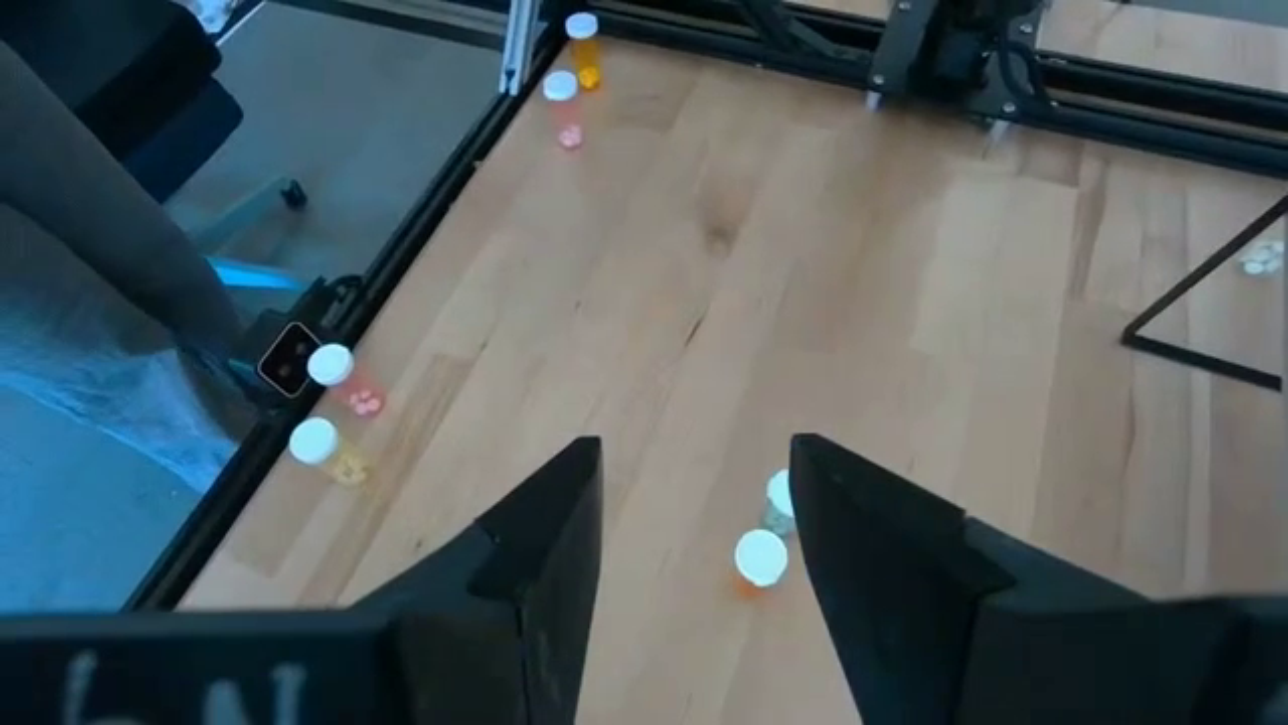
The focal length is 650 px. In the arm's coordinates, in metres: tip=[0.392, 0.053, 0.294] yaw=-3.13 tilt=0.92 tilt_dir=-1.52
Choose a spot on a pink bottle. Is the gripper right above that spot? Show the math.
Pink bottle: pixel (333, 371)
Spot straight below the gripper: (692, 671)
Offset right in the image ~ -0.221 m
Offset up in the image ~ 0.167 m
Image right, in the arm's axes = (cos(yaw), sin(yaw)) = (cos(-3.13), sin(-3.13)) = (-1.000, -0.012)
Image up, in the arm's axes = (-sin(yaw), cos(yaw)) = (0.012, -1.000)
Move = offset right * image right + offset up * image up = -0.221 * (-1.000, -0.012) + 0.167 * (0.012, -1.000) = (0.223, -0.164) m
Goal = tip + move = (0.392, 0.053) + (0.223, -0.164) = (0.615, -0.111) m
Distance to move = sqrt(0.223**2 + (-0.164)**2) = 0.277 m
Lined up (within 0.02 m)? 0.277 >= 0.02, so no
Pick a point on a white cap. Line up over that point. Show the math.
White cap: pixel (761, 550)
Spot straight below the gripper: (692, 671)
Offset right in the image ~ 0.038 m
Offset up in the image ~ 0.050 m
Image right, in the arm's axes = (cos(yaw), sin(yaw)) = (cos(-3.13), sin(-3.13)) = (-1.000, -0.012)
Image up, in the arm's axes = (-sin(yaw), cos(yaw)) = (0.012, -1.000)
Move = offset right * image right + offset up * image up = 0.038 * (-1.000, -0.012) + 0.050 * (0.012, -1.000) = (-0.037, -0.050) m
Goal = tip + move = (0.392, 0.053) + (-0.037, -0.050) = (0.355, 0.003) m
Distance to move = sqrt((-0.037)**2 + (-0.050)**2) = 0.062 m
Lined up before moving (within 0.02 m)? 0.062 >= 0.02, so no
